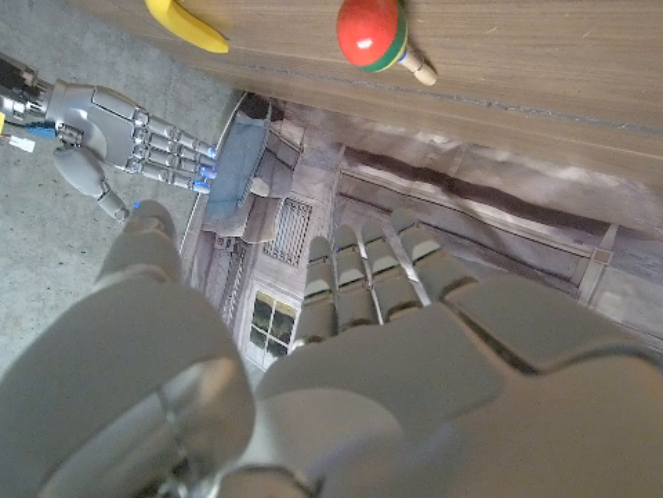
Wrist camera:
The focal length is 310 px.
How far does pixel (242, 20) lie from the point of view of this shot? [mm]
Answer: It's about 445 mm away.
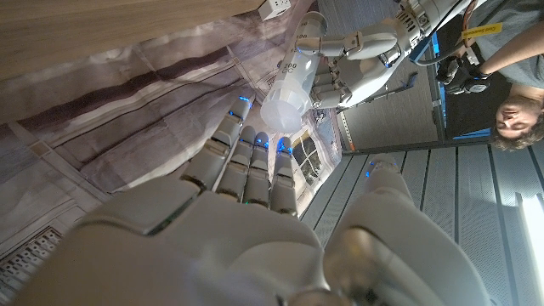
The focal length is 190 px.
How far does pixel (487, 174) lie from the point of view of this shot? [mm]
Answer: It's about 1403 mm away.
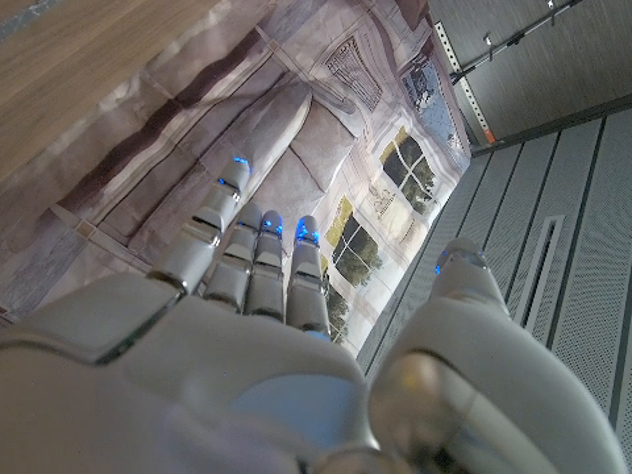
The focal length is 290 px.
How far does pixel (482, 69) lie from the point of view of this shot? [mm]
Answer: It's about 2039 mm away.
